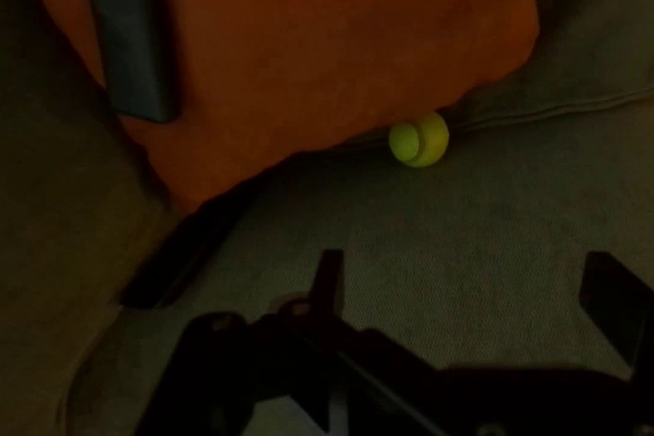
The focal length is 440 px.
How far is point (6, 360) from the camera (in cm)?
33.1
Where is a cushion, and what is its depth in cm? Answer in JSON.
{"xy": [468, 234], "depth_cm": 40.8}
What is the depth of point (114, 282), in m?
0.404
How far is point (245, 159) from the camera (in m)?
0.355
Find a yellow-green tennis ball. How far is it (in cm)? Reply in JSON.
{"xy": [416, 137], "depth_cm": 41.8}
